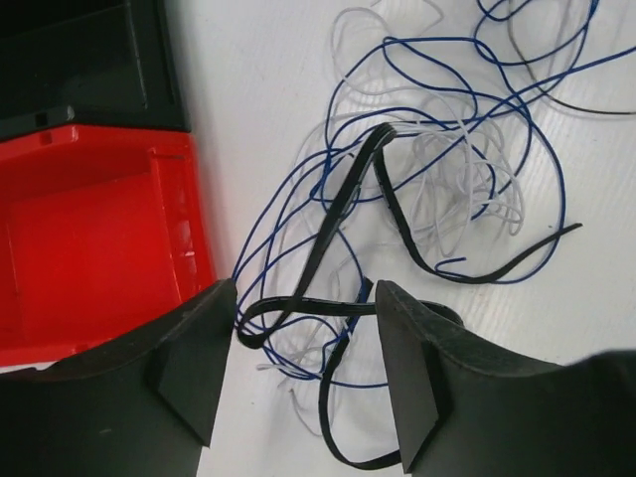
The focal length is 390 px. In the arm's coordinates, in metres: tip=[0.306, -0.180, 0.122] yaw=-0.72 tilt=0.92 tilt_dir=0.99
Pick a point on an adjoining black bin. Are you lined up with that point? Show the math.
Adjoining black bin: at (82, 62)
Spot straight below the gripper: (343, 271)
Offset right in the image ≈ -0.186 m
Offset up in the image ≈ 0.153 m
Image right, in the arm's axes = (cos(yaw), sin(yaw)) = (cos(-0.72), sin(-0.72)) = (0.752, -0.659)
Image up, in the arm's axes = (-sin(yaw), cos(yaw)) = (0.659, 0.752)
Move = offset right · image right + offset up · image up = -0.186 · (0.752, -0.659) + 0.153 · (0.659, 0.752) = (-0.039, 0.238) m
Goal = tip + move = (0.306, -0.180) + (-0.039, 0.238) = (0.267, 0.058) m
Distance to move = √((-0.039)² + 0.238²) = 0.241 m
Lined up (within 0.02 m)? 0.241 ≥ 0.02, so no
